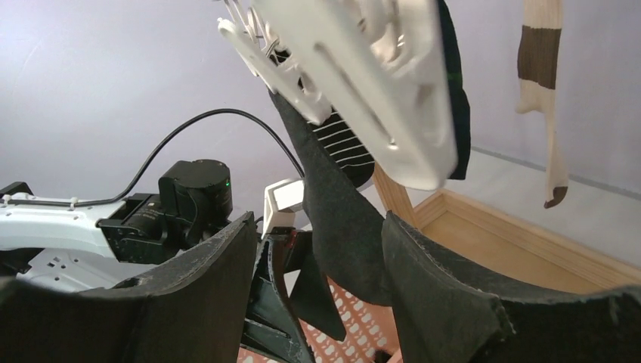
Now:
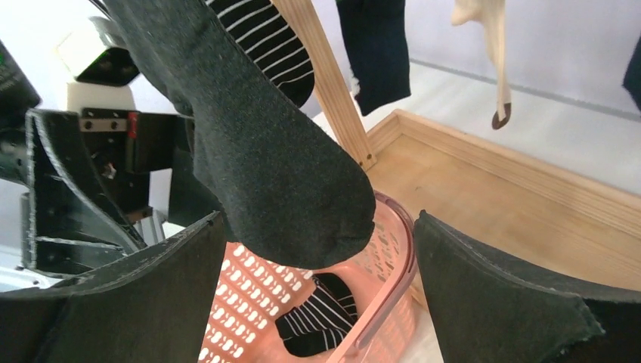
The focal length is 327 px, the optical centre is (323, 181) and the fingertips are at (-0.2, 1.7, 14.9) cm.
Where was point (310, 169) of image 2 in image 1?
[365, 232]
